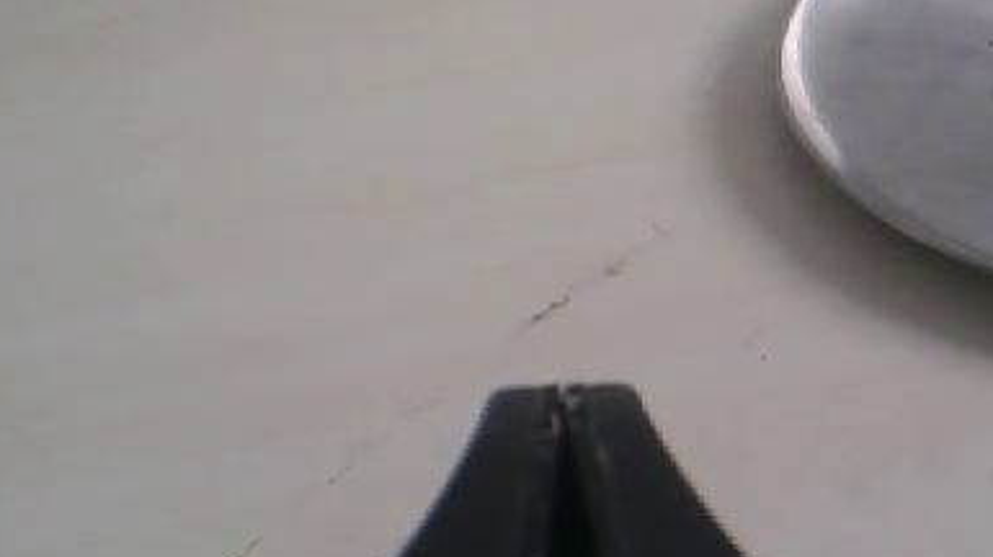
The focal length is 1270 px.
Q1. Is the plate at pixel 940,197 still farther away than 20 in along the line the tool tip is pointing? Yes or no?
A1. no

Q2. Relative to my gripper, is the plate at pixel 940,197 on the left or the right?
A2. right

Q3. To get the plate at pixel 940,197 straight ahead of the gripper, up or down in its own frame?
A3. down

